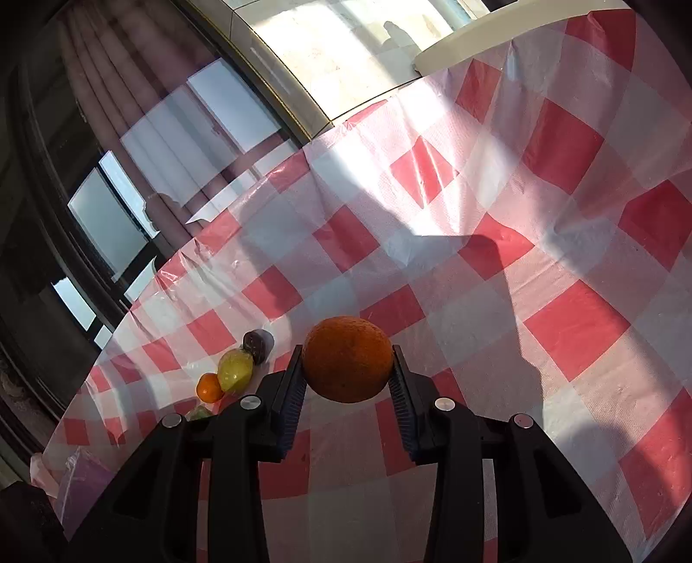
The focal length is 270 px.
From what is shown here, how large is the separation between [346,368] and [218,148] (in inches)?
89.40

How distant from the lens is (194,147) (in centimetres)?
167.0

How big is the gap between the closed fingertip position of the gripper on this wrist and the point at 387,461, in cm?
6.8

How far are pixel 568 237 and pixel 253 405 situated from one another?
0.226 meters

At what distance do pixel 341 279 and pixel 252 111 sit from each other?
7.241 feet

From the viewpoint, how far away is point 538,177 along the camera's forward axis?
14.5 cm

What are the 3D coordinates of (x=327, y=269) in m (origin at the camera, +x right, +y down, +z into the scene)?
(-0.022, -0.021, 0.294)

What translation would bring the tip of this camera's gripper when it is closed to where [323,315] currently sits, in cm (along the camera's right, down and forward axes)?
(-2.8, -0.6, 16.7)

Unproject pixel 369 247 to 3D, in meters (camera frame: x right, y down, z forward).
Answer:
(0.023, -0.042, 0.273)

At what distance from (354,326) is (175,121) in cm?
244.4

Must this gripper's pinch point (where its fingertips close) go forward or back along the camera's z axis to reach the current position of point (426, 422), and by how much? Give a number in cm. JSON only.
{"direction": "back", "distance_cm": 5.8}

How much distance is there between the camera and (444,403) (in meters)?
0.075

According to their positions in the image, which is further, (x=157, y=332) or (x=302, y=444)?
(x=157, y=332)

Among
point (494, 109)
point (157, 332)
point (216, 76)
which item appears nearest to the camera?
point (494, 109)

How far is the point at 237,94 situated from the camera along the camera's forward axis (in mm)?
1649

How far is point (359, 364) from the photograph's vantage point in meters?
0.100

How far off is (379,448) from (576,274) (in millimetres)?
177

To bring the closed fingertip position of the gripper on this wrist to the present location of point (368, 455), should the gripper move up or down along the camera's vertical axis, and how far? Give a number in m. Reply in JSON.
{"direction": "down", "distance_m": 0.066}

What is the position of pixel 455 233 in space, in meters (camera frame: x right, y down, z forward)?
(0.105, -0.053, 0.241)

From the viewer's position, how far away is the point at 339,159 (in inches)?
9.86

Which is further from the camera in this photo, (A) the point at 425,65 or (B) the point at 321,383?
(A) the point at 425,65

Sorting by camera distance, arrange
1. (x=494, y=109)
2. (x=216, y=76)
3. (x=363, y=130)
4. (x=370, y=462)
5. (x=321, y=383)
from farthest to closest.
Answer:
1. (x=216, y=76)
2. (x=363, y=130)
3. (x=494, y=109)
4. (x=370, y=462)
5. (x=321, y=383)

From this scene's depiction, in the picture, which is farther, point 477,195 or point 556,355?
point 477,195

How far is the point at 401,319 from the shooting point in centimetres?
22.1

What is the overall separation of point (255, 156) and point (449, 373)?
223.8 cm

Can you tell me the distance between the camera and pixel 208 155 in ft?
5.711

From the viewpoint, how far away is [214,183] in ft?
5.998
